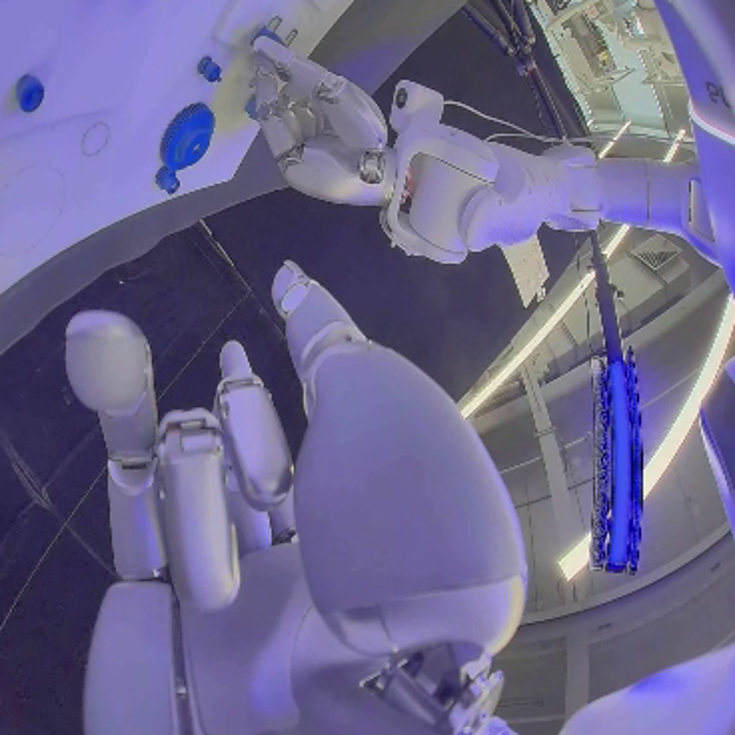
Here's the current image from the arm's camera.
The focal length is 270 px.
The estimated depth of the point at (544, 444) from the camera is 230 cm.
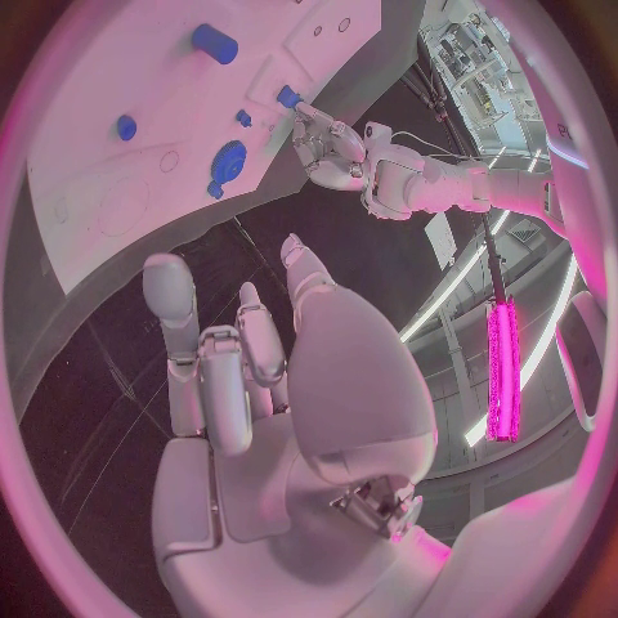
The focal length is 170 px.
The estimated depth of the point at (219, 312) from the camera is 75 cm.
